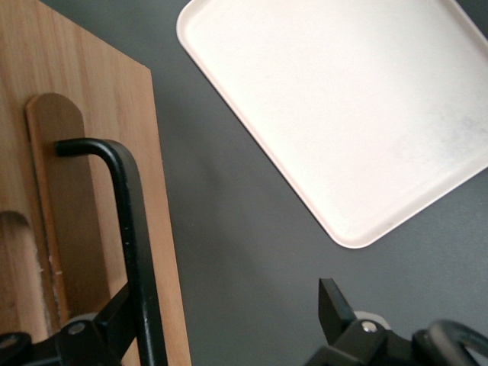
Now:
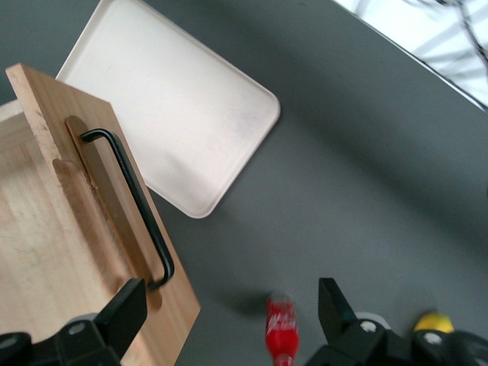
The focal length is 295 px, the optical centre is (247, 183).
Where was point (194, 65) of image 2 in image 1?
[416, 25]
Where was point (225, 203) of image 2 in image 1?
[390, 237]
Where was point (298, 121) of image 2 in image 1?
out of view
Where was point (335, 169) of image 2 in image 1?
out of view
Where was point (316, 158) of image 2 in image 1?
out of view
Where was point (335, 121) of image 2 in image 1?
out of view
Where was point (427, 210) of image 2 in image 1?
out of view
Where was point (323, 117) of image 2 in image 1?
out of view
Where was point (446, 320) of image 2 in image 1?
out of view
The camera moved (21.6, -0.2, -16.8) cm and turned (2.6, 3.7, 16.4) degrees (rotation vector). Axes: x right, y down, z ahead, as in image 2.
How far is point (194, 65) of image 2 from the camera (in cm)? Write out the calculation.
Match in image 1: (416, 25)
Lens distortion: small
With the camera's turn undone = (416, 25) rotated by (-2.6, -3.7, -16.4) degrees = (342, 10)
Parallax in x = 342 - 194 = 148 px
Pixels from centre = 342 - 247 = 95 px
Depth = (focal length × move right - pixels from centre × move ahead) / parallax = (295 × 21.6 - 95 × (-16.8)) / 148 = (6372 - (-1596)) / 148 = 7968 / 148 = 53.8 cm
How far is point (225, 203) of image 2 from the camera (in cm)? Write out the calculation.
Match in image 1: (390, 237)
Lens distortion: small
With the camera's turn undone = (390, 237) rotated by (-2.6, -3.7, -16.4) degrees = (379, 210)
Parallax in x = 379 - 225 = 154 px
Pixels from centre = 379 - 247 = 132 px
Depth = (focal length × move right - pixels from centre × move ahead) / parallax = (295 × 21.6 - 132 × (-16.8)) / 154 = (6372 - (-2217.6)) / 154 = 8589.6 / 154 = 55.8 cm
